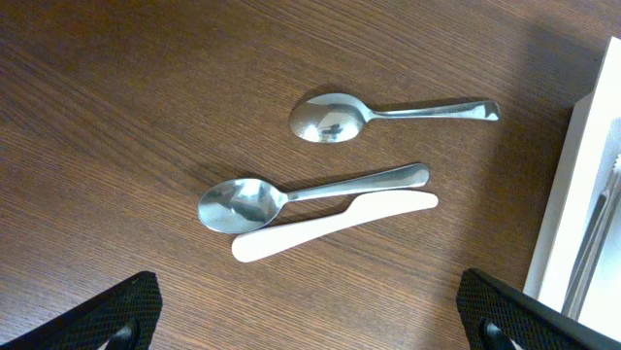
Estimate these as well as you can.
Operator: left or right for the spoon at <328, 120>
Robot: right
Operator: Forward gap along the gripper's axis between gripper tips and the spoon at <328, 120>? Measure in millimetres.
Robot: 188 mm
